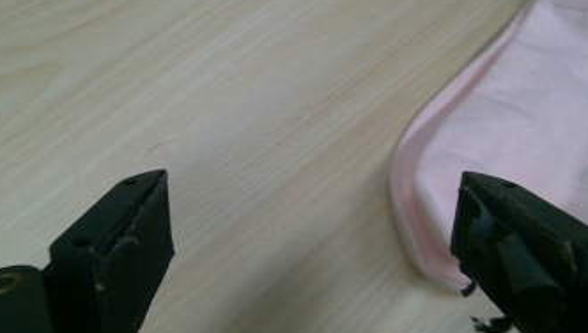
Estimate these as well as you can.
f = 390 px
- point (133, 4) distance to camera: 18 centimeters
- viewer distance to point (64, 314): 6 centimeters
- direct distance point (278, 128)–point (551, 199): 12 centimeters
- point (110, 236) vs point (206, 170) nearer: Point (110, 236)
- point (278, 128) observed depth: 17 centimeters
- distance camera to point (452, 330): 15 centimeters
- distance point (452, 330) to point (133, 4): 20 centimeters
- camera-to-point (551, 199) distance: 17 centimeters
